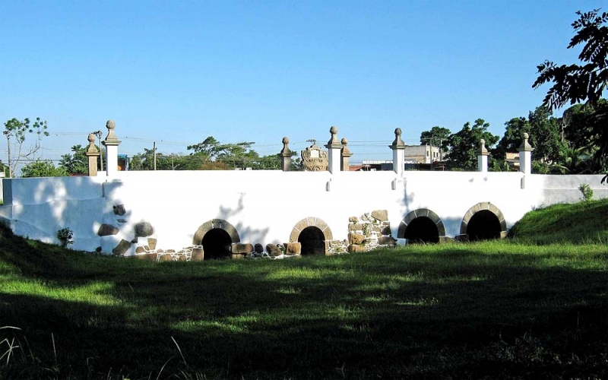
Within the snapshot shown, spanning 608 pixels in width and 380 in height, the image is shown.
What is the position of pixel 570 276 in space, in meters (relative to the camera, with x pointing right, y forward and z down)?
(3.65, 8.69, 1.18)

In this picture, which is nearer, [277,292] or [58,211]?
[277,292]

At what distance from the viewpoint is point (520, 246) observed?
13.0 metres

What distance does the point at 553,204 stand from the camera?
19.2m

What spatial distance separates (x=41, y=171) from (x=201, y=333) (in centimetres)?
2168

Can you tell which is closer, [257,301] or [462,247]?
[257,301]

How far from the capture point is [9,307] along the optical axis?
6723 mm

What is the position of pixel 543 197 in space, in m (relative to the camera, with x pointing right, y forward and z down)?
(7.25, 19.16, 0.22)

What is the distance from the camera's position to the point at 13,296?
307 inches

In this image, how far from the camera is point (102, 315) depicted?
6.87m

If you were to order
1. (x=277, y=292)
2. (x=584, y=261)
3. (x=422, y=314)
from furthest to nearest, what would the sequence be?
(x=584, y=261) → (x=277, y=292) → (x=422, y=314)

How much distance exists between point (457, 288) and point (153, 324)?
3931 millimetres

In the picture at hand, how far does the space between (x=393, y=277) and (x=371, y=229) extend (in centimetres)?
745

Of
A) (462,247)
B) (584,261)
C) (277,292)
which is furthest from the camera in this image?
(462,247)

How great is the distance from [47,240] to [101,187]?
1.57 m

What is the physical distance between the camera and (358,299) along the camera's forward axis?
25.3ft

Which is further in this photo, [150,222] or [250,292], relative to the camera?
[150,222]

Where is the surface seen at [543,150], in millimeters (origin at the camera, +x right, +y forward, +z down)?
(13198, 35000, -2203)

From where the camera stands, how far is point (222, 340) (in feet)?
19.0

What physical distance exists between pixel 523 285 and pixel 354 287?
2.19 metres

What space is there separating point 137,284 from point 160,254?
16.1 feet

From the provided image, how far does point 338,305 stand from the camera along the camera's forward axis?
7.34 meters

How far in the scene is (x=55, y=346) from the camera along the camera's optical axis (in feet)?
18.3
